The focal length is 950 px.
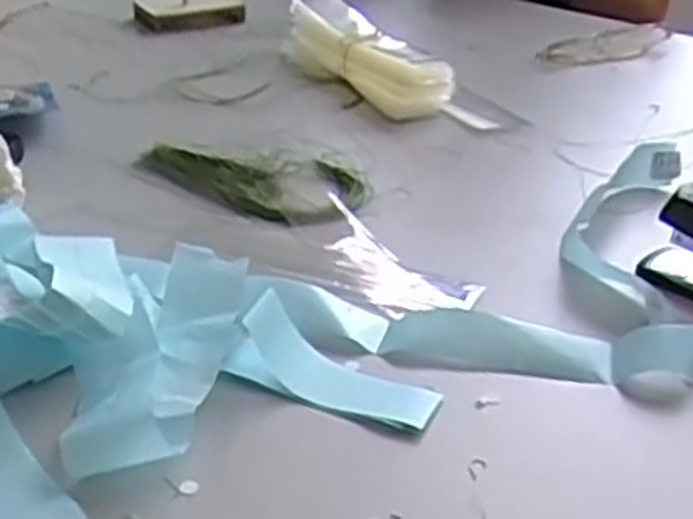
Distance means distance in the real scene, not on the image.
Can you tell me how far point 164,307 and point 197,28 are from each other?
543mm

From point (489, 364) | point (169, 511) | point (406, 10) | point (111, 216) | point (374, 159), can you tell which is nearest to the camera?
point (169, 511)

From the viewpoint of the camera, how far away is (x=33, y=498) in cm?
39.1

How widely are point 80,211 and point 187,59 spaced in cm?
30.3

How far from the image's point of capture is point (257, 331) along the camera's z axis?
46.0cm

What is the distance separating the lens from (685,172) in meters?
0.697

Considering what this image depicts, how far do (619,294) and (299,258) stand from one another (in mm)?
190

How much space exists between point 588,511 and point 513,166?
0.349 meters

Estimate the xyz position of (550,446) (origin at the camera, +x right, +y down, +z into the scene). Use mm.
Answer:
(93, 85, 437)

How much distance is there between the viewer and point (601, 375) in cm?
48.3

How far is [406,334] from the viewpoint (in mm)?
503

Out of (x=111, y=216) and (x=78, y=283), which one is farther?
(x=111, y=216)

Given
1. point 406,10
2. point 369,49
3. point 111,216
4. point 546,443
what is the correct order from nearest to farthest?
1. point 546,443
2. point 111,216
3. point 369,49
4. point 406,10

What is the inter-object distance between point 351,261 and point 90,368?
0.585 feet

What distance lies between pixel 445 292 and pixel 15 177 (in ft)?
0.929

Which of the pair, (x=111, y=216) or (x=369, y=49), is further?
(x=369, y=49)

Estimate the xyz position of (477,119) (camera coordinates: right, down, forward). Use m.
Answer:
(0.105, -0.112, 0.766)

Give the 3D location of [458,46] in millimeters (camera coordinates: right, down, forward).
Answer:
(114, -218, 977)

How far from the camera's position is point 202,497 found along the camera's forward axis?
1.327 ft

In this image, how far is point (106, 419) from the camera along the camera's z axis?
41.8 cm

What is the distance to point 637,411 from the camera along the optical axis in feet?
1.517

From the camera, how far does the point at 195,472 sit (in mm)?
413

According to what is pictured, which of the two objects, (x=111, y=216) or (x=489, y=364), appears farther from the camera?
(x=111, y=216)
